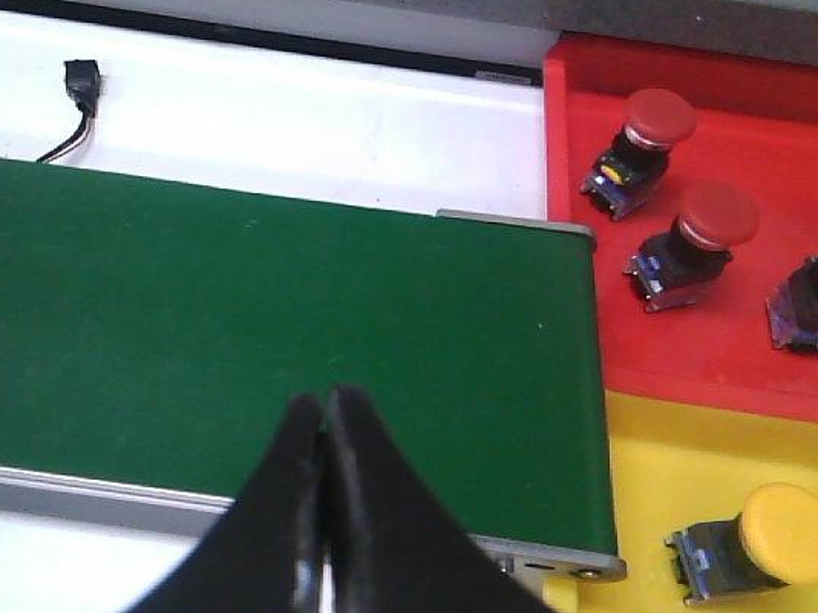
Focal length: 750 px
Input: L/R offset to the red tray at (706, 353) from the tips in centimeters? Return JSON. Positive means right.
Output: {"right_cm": 20.2}
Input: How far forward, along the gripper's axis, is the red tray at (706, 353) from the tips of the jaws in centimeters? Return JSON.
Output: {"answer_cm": 26.6}
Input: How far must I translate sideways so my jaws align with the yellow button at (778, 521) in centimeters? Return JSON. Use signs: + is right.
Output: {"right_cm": 16.9}
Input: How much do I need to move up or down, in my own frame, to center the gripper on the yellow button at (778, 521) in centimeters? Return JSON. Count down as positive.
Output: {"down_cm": 12.9}
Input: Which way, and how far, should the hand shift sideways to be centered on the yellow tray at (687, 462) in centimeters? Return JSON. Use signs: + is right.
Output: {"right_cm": 17.5}
